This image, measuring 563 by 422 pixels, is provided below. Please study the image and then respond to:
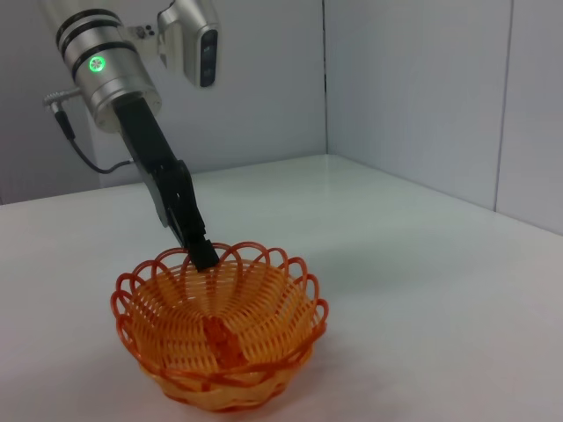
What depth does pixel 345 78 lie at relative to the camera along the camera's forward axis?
34.21 inches

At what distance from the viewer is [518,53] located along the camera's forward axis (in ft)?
1.824

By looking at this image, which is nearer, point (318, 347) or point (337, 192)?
point (318, 347)

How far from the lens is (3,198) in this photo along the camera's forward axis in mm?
955

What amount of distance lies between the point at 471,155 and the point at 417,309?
294 mm

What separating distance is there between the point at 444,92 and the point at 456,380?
1.402 ft

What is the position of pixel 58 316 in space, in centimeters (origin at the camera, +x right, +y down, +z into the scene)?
(-18.6, 8.4, 43.7)

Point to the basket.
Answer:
[220, 339]

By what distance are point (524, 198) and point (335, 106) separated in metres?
0.407

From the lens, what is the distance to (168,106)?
2.754 ft

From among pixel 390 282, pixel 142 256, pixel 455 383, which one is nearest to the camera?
pixel 455 383

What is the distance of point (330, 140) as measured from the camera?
94.9 centimetres

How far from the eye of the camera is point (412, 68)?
71.3 cm

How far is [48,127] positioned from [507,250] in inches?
30.10

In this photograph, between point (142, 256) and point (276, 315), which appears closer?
point (276, 315)

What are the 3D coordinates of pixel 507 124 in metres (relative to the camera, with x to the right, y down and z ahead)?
(0.240, -0.096, 0.587)

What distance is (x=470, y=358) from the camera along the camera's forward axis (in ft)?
1.161

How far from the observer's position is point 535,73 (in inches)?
21.37
